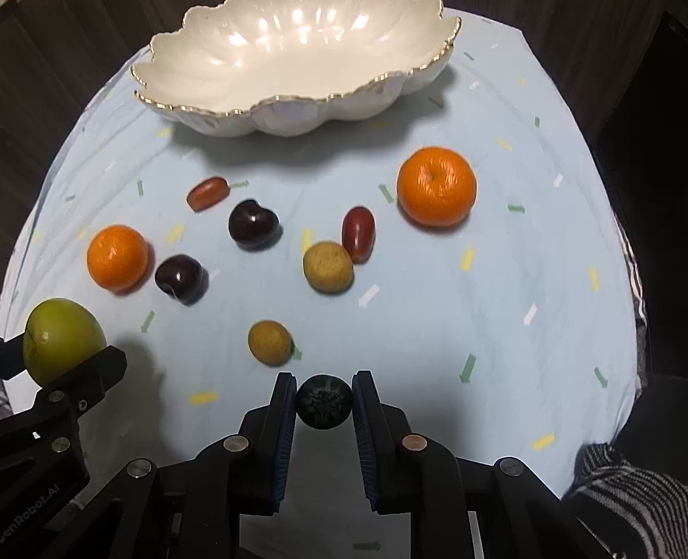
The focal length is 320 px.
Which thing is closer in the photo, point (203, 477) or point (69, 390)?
point (203, 477)

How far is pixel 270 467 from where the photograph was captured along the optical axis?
6.6 cm

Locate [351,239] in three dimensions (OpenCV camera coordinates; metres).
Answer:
(0.004, -0.023, 0.181)

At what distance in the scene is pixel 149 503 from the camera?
0.046 metres

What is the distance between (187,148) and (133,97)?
16.3 centimetres

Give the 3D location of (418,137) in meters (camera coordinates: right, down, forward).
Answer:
(0.057, -0.106, 0.223)

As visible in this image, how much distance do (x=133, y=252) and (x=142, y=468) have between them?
0.162m

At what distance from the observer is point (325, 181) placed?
21.3 cm

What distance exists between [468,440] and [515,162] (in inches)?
7.63

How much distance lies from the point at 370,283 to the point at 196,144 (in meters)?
0.189

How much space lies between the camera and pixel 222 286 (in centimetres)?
18.7

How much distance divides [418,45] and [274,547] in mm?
391

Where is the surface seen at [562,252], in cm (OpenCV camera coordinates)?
(14.6, -2.0, 18.1)

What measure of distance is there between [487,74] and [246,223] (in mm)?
275

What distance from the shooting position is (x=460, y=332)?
168 mm

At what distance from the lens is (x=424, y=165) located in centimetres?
17.2

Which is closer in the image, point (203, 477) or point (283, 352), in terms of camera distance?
point (203, 477)

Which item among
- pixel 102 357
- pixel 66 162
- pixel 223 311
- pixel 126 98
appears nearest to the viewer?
pixel 102 357

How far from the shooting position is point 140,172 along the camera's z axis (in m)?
0.230

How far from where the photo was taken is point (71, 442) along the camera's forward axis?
0.218 ft

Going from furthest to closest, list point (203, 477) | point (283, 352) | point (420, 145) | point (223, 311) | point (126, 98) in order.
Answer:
1. point (126, 98)
2. point (420, 145)
3. point (223, 311)
4. point (283, 352)
5. point (203, 477)

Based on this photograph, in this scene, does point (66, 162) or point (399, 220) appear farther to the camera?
point (66, 162)

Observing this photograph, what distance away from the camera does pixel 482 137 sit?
0.724 ft
